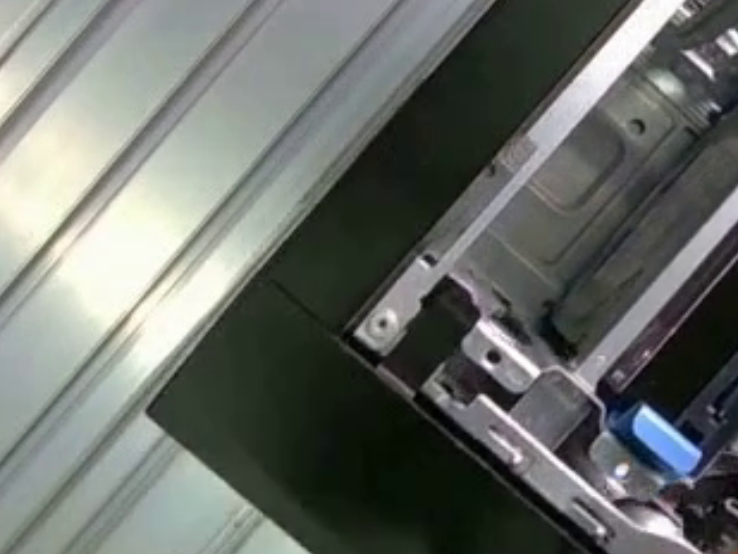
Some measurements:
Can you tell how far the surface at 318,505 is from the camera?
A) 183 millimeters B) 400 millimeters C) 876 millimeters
A) 183 millimeters

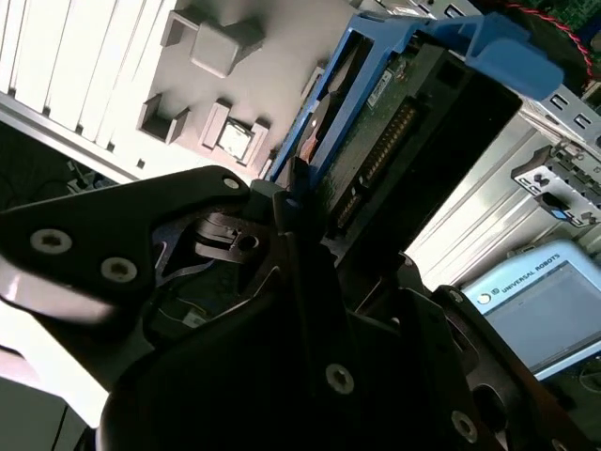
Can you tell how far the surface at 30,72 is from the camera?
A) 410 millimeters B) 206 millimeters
A) 410 millimeters

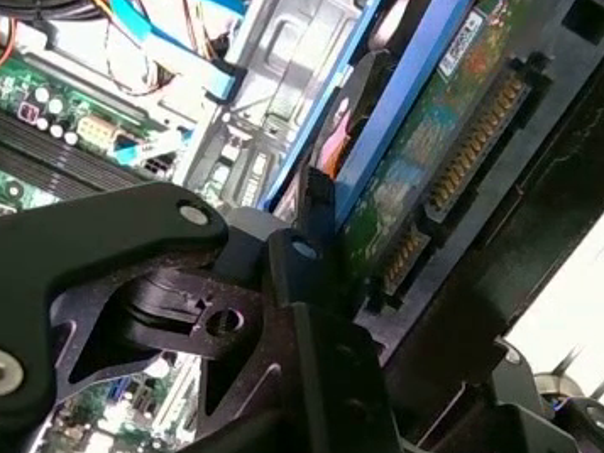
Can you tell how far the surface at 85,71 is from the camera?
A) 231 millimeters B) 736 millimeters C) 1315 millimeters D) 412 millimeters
D) 412 millimeters

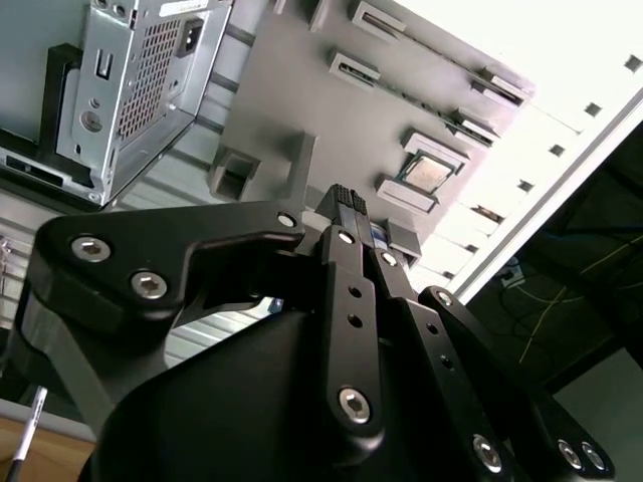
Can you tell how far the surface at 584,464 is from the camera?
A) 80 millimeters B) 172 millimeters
A) 80 millimeters

